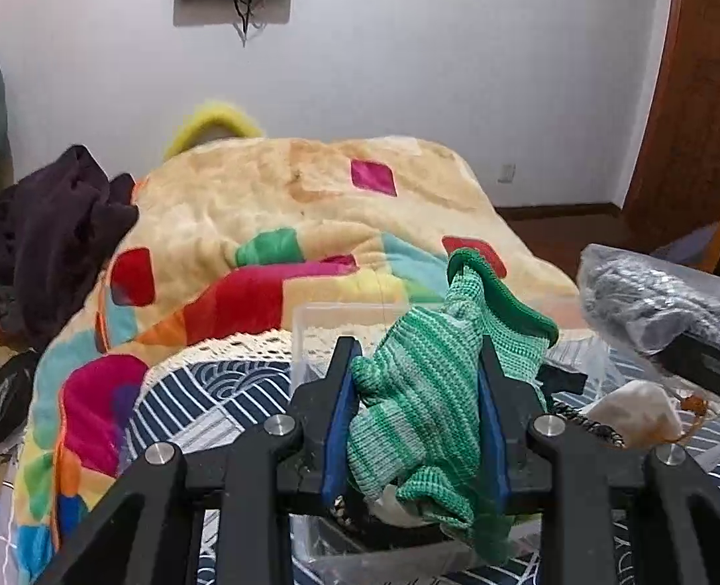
lens-to-spot at pixel 509,256 distance (cm) ... 60
the spot at pixel 457,578 distance to camera (cm) ... 18
sensor-to-spot at pixel 659,306 distance (cm) ... 12
depth at the spot at pixel 150,45 (cm) ... 108
depth to the spot at pixel 304,144 (cm) ... 75
the spot at pixel 304,144 to the spot at pixel 659,306 dist (cm) ... 73
